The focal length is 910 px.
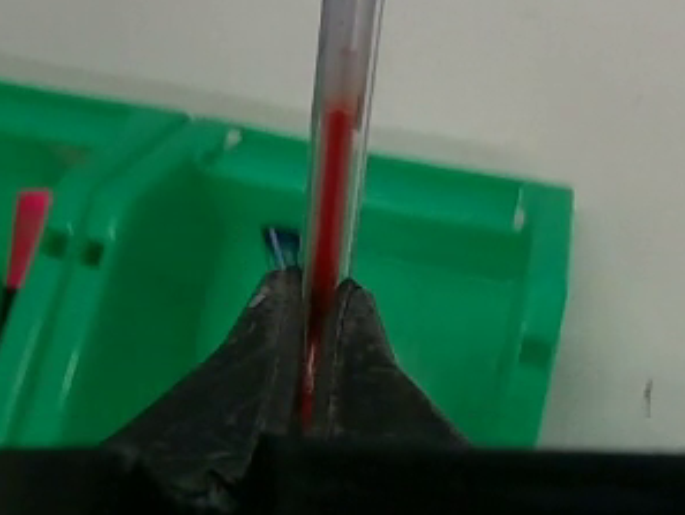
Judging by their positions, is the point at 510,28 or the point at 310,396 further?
the point at 510,28

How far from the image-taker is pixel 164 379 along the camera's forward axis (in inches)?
10.96

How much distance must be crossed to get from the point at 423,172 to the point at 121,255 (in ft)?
0.296

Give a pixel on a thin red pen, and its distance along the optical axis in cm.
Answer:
(347, 81), 13.0 cm

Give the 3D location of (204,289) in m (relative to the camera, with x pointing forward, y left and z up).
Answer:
(0.295, 0.045, -0.010)

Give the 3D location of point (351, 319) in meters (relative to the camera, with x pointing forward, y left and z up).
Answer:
(0.125, -0.001, -0.008)

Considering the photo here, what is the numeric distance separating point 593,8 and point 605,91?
31 mm

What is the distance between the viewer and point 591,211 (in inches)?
11.52

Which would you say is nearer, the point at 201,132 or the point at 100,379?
the point at 100,379

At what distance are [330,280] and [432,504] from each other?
0.356 ft

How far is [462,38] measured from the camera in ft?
1.025

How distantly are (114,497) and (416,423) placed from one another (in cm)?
5.2

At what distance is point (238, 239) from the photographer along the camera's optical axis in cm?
29.9

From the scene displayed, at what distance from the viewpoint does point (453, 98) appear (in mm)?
308

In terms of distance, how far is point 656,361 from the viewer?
0.279 meters

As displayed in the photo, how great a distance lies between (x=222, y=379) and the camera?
10.1 centimetres

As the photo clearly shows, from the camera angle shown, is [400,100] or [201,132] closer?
[201,132]

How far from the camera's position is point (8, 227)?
1.030 feet
